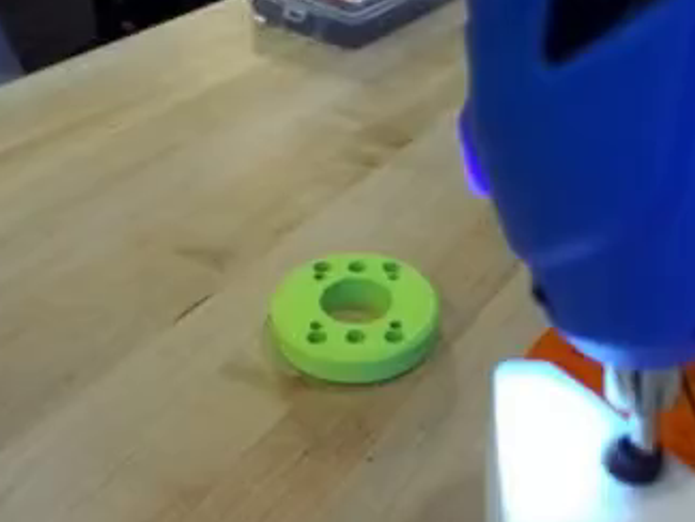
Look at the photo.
The depth of the spot at x=182, y=495 is thirty-four centimetres.
The z-distance from the camera to the lime-green disc located at x=353, y=317 is forty-three centimetres.
The depth of the spot at x=366, y=339 is thirty-nine centimetres.
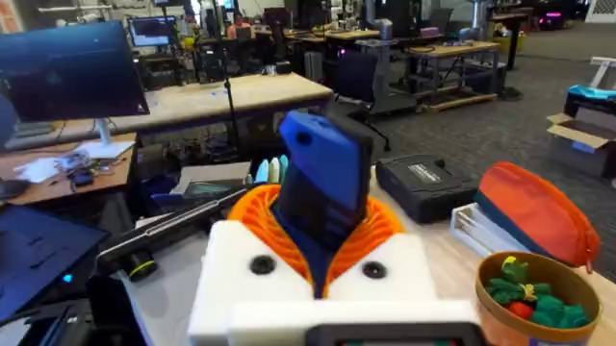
The depth of the red pouch located at x=534, y=216 is fifty-eight centimetres.
The z-distance from the camera to the black case located at x=423, y=183 is eighty centimetres.
The depth of the spot at x=455, y=136 is three hundred fifty-six centimetres.
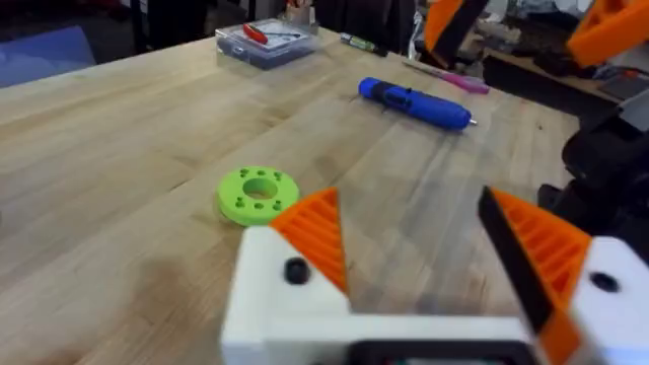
The depth of the blue screwdriver located at x=416, y=103 is sixty-four centimetres.
The z-distance from the camera to the spot at x=161, y=299 is thirty centimetres.
The depth of the spot at x=572, y=78 is one hundred sixty-two centimetres.
